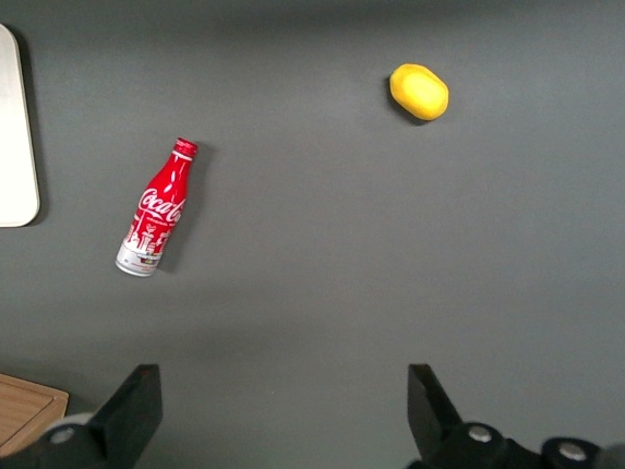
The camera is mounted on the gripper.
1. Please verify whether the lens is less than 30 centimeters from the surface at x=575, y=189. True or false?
false
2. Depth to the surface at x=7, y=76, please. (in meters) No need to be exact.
about 0.54 meters
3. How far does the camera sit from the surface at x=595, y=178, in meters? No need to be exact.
about 0.60 meters
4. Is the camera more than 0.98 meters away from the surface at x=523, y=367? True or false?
false
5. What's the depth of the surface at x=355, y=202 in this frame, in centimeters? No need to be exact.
about 59 centimeters
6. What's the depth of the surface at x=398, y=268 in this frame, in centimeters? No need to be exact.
about 61 centimeters
